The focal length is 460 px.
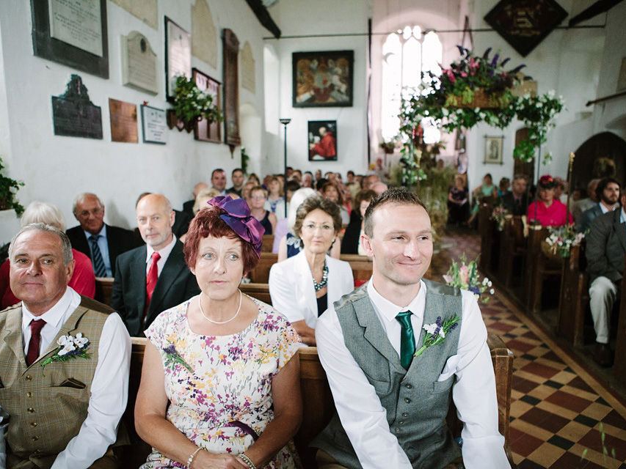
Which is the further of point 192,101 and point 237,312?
point 192,101

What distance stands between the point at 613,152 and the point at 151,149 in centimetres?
969

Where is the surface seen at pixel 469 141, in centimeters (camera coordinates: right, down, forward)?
(487, -289, 1430)

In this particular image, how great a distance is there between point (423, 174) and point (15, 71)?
4.80m

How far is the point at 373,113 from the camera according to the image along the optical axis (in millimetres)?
15185

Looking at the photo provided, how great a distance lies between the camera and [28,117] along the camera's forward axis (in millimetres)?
3485

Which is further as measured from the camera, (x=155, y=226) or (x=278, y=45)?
(x=278, y=45)

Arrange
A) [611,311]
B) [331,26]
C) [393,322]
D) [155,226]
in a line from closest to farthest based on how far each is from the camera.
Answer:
[393,322]
[155,226]
[611,311]
[331,26]

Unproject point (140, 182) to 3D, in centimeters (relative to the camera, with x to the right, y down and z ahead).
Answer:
(-206, -63, 543)

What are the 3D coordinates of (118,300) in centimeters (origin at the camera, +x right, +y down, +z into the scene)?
(-122, 41, 283)

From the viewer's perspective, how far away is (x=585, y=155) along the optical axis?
1093 cm

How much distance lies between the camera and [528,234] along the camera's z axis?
582 cm

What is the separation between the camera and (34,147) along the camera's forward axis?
3555 mm

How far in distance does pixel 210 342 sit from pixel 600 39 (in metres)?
14.2

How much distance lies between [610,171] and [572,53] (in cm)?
430

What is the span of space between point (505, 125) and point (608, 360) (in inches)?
126

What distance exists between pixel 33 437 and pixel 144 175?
13.8 feet

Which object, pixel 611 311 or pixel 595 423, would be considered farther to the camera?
pixel 611 311

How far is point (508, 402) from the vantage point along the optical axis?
5.91 ft

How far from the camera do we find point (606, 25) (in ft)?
35.4

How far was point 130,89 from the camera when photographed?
5056 millimetres

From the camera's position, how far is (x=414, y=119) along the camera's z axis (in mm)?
6016

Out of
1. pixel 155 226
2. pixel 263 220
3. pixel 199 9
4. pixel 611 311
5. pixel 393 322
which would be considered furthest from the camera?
pixel 199 9
